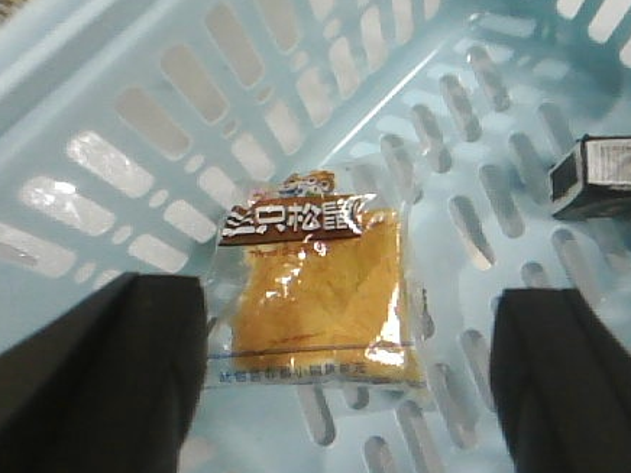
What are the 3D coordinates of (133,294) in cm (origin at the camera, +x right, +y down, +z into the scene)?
(-2.8, 0.9, 11.2)

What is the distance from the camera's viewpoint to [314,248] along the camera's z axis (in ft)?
0.987

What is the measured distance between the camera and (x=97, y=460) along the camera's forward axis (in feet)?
0.264

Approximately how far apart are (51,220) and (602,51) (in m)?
0.255

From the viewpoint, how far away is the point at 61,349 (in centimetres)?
9.0

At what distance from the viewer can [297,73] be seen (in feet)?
0.932

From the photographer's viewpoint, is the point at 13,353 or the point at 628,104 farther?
the point at 628,104

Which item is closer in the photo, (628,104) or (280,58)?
(280,58)

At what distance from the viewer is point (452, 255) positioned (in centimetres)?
34.1

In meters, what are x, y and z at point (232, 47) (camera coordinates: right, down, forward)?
(-0.028, -0.064, 0.239)

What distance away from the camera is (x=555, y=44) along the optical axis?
1.143 feet

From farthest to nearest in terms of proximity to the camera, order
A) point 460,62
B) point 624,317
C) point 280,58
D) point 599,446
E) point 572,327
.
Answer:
point 460,62, point 624,317, point 280,58, point 572,327, point 599,446

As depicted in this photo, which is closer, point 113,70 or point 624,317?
point 113,70

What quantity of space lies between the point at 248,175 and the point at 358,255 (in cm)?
6.4

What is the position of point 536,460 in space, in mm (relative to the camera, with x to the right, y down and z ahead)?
(27, 28, 90)

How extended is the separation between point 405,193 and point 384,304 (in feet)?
0.247

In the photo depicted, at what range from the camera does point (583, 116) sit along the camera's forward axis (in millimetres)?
344

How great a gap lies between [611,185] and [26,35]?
0.218m

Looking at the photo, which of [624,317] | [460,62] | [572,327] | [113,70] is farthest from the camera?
[460,62]

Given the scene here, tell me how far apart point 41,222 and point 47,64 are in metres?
0.060

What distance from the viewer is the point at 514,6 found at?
35.1cm

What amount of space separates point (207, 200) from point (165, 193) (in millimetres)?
35

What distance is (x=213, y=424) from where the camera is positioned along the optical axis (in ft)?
1.108
